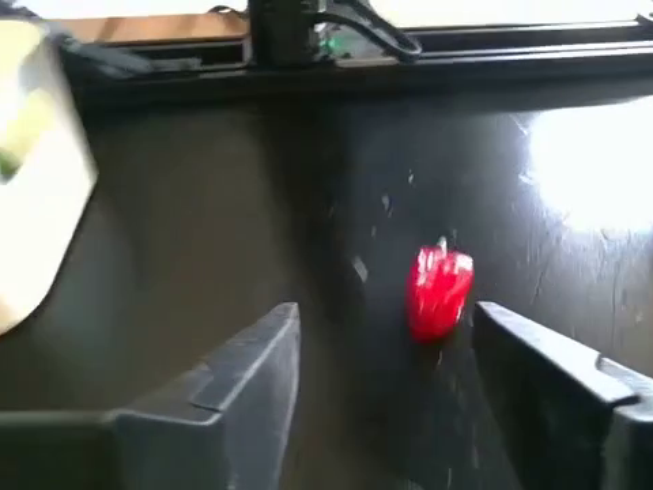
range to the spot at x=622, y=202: 9.5 inches
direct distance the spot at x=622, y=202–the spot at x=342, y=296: 6.8 inches
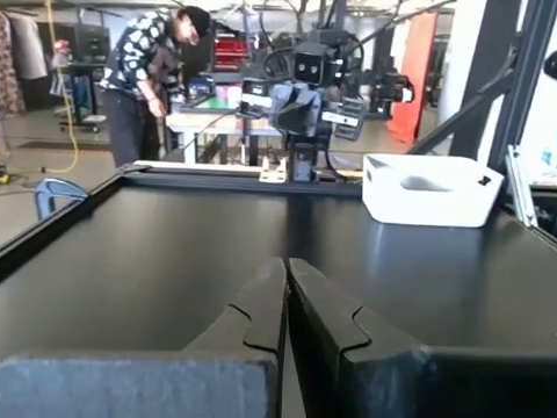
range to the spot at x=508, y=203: 26.8 inches
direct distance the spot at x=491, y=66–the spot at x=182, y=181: 140.8 inches
